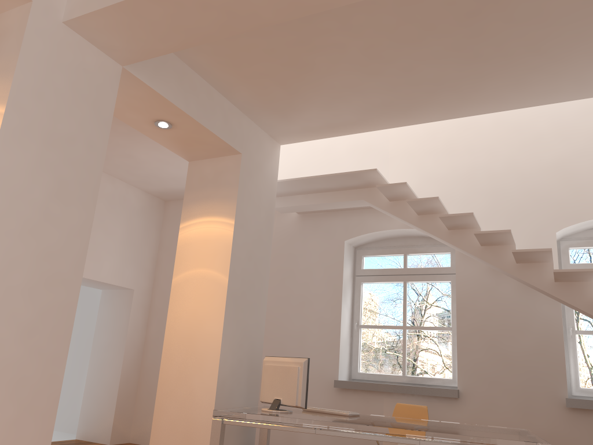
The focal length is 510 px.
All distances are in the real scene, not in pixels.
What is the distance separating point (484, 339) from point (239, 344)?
8.21ft

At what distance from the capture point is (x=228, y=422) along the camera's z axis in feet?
12.2

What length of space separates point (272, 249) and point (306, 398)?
2955 mm

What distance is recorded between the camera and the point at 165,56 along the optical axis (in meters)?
3.95

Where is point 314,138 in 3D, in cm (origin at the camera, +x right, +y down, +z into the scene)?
(18, -87, 534)

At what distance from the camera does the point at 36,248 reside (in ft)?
9.43

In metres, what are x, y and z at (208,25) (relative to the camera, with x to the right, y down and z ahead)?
(-0.52, -1.17, 3.05)

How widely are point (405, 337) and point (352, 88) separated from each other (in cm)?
301

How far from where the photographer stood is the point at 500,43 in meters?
3.64

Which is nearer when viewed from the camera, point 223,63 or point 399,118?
point 223,63

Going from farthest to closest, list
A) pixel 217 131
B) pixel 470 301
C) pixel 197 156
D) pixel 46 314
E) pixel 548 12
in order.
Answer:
pixel 470 301, pixel 197 156, pixel 217 131, pixel 548 12, pixel 46 314

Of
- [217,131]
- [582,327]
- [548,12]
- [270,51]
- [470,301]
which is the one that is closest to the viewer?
[548,12]

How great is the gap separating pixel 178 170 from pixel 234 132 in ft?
6.41

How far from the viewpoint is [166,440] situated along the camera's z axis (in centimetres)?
433

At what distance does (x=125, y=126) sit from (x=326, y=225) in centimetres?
261

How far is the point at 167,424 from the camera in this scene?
4375mm

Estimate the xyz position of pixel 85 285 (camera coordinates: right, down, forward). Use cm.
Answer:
(-288, 86, 702)

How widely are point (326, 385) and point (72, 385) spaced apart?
4083mm

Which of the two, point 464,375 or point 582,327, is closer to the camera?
point 464,375

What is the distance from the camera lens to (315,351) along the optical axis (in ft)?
19.7

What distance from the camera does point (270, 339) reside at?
6315mm

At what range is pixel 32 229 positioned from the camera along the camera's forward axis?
2.86 m

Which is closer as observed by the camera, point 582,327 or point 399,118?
point 399,118
